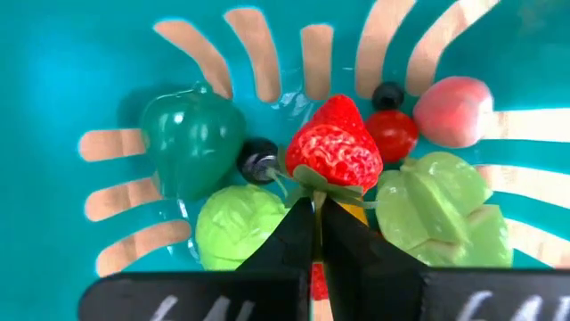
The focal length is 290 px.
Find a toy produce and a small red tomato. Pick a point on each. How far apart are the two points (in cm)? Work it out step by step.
Toy produce: pixel (192, 123), depth ≈ 12.6 cm
Small red tomato: pixel (393, 128), depth ≈ 13.9 cm
Offset across the image ≈ 9.2 cm
Depth offset = 13.9 - 12.6 = 1.3 cm
Straight-line distance = sqrt(offset across the image^2 + depth offset^2) = sqrt(9.2^2 + 1.3^2) = 9.3 cm
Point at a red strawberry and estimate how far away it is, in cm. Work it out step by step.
Pixel: (333, 146)
Edges: (299, 130), (377, 149)
Apparent span = sqrt((377 - 299)^2 + (149 - 130)^2) = 80 px
Actual span ≈ 3.0 cm
Depth = focal length * actual span / apparent span = 290 * 3.0 / 80 = 10.9 cm
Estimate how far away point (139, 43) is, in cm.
11.3
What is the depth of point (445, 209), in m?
0.118
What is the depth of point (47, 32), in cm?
8.9
